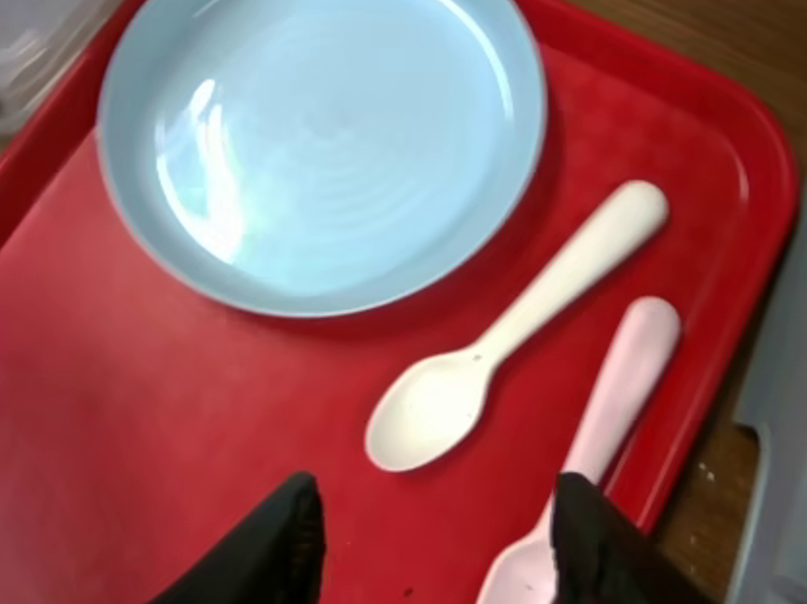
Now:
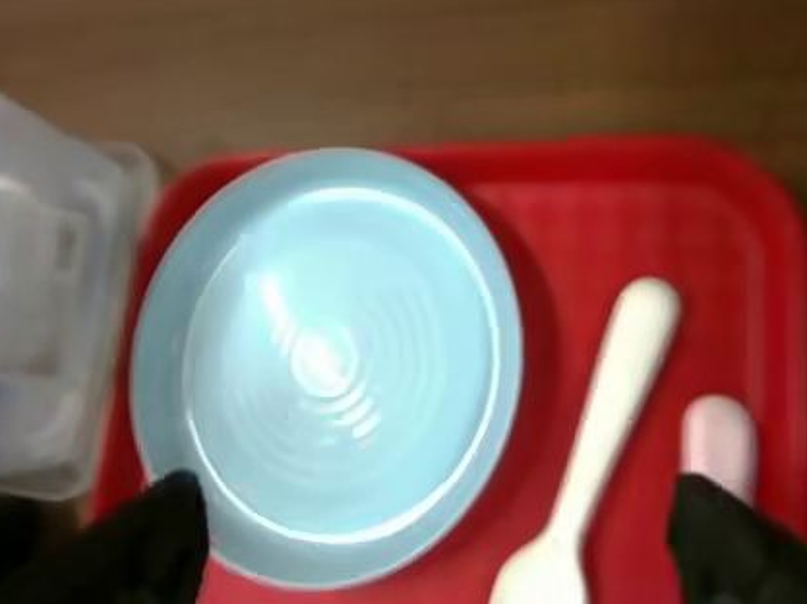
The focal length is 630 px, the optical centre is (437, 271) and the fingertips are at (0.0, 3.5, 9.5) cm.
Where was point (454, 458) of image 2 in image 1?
[407, 259]
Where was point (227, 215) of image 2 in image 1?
out of view
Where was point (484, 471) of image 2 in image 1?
[430, 279]
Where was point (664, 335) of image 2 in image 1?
[641, 237]
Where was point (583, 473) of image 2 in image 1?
[523, 316]
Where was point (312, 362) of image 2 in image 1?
[313, 126]
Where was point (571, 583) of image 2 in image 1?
[474, 399]
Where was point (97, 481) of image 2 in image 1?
[28, 129]
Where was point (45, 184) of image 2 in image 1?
out of view
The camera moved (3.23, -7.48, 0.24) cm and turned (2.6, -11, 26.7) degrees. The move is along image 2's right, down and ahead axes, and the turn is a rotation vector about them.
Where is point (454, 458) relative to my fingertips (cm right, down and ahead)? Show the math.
In image 1: (407, 259)
Lens distortion: small
Without the rotation = (407, 259) rotated by (-2.6, 11, -26.7) degrees = (529, 274)
Shift in y = 274 − 458 = -184 px
Pixels from centre = 274 − 271 = 3 px
Depth = (focal length × move down − pixels from centre × move ahead) ÷ shift = (630 × (-7.48) − 3 × 0.24) ÷ (-184) = (-4712.4 − 0.72) ÷ (-184) = -4713.12 ÷ (-184) = 25.6 cm
Right of the camera = (x − centre x) × depth ÷ focal length = (454 − 437) × 25.6 ÷ 630 = 0.7 cm
Down from the camera = (y − centre y) × depth ÷ focal length = (458 − 271) × 25.6 ÷ 630 = 7.6 cm
From the fingertips = (right, down, depth) − fingertips = (0.7, 7.6, 25.6) − (0.0, 3.5, 9.5) = (0.7, 4.1, 16.1) cm
Between the fingers? no
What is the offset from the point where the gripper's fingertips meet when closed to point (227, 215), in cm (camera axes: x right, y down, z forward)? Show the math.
In image 1: out of view, so can't triangulate
Depth ≈ 30.2 cm
Right of the camera = (x − centre x) × depth ÷ focal length = (227 − 437) × 30.2 ÷ 630 = -10.1 cm
Down from the camera = (y − centre y) × depth ÷ focal length = (215 − 271) × 30.2 ÷ 630 = -2.7 cm
From the fingertips = (right, down, depth) − fingertips = (-10.1, -2.7, 30.2) − (0.0, 3.5, 9.5) = (-10.1, -6.2, 20.7) cm
Between the fingers? no
